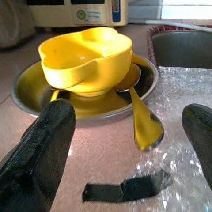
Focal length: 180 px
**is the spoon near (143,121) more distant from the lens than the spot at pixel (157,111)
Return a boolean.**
false

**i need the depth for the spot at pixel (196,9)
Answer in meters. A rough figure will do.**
0.49 m

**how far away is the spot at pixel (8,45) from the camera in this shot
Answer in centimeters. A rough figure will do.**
35 cm

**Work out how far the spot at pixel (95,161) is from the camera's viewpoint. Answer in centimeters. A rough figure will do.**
15 cm

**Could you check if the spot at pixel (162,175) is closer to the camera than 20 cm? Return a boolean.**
true

